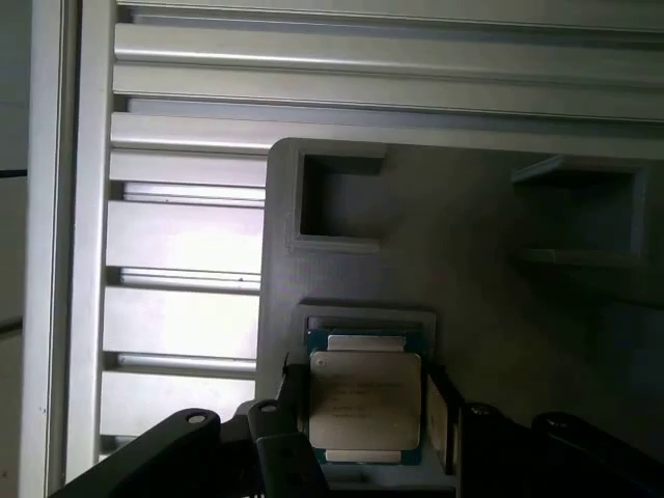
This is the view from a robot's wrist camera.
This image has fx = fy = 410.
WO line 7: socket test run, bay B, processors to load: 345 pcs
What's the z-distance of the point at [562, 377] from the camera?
18.2 cm or so.
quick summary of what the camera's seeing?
A black gripper is positioned around a CPU at a grey fixture with raised brackets, set on a slotted metal table.
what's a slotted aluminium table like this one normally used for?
Mounting and clamping fixtures or workpieces
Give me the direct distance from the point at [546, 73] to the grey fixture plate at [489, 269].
That's roughly 9.3 cm.
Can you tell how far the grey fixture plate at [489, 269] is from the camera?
That's 18.0 cm.
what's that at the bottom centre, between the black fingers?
It's a computer processor with a metal lid.
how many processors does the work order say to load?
345 pcs
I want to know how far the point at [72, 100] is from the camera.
That's 18.7 cm.
